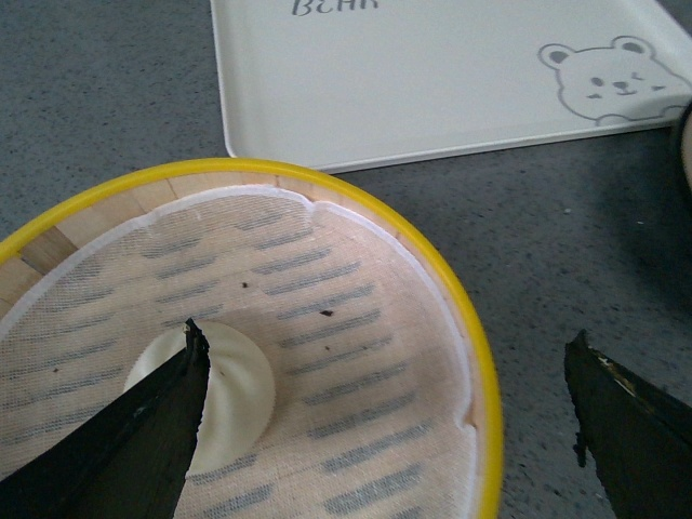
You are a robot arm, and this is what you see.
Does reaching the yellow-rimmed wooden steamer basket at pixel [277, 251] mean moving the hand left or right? Left
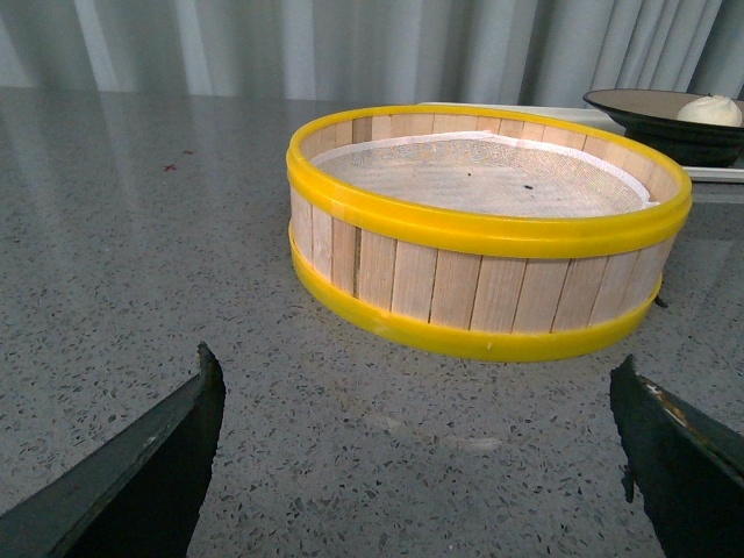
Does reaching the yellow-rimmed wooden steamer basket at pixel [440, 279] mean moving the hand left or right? Right
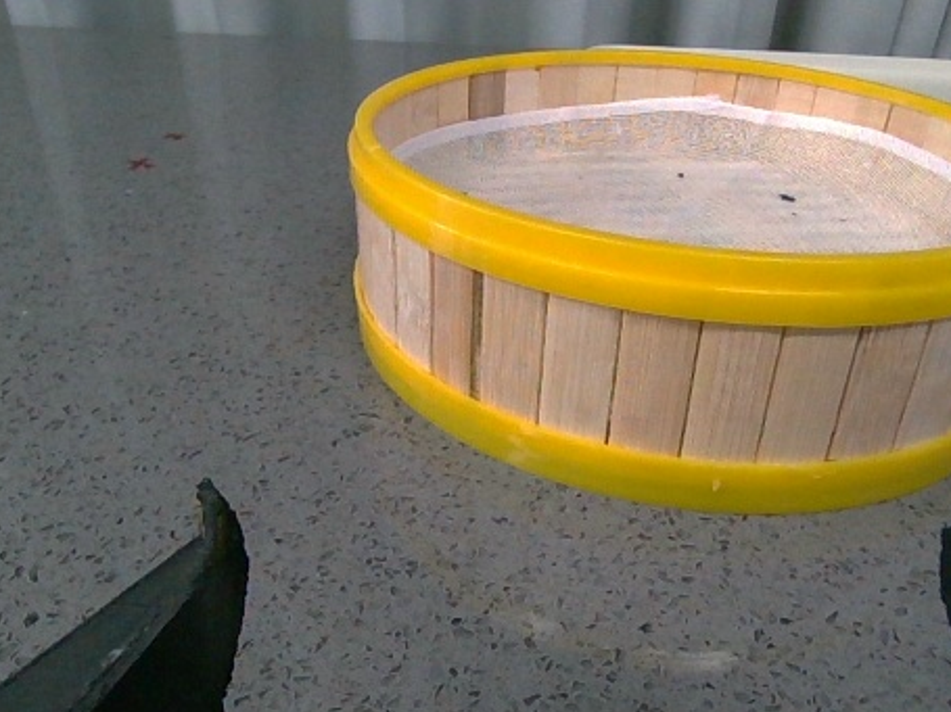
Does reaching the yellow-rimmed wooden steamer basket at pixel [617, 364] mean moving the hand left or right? Right
